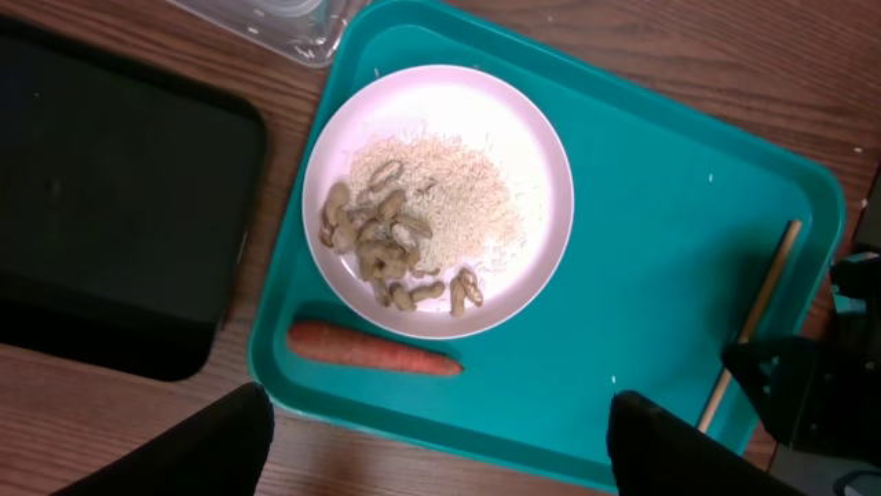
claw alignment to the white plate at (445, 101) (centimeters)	right 0.3; up 2.8
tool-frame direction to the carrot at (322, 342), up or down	down
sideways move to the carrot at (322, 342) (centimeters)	left 8.1
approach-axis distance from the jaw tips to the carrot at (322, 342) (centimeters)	17.5
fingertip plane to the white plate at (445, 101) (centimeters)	25.0
